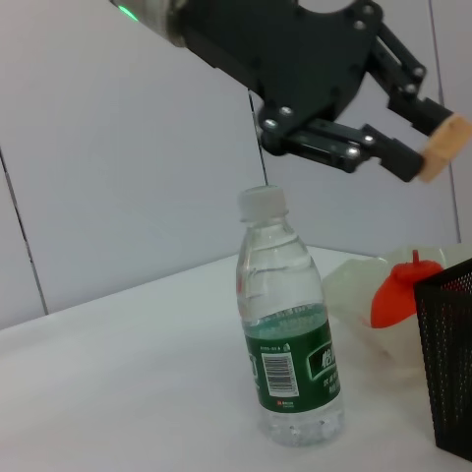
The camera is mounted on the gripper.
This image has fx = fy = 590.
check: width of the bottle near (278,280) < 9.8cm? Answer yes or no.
Yes
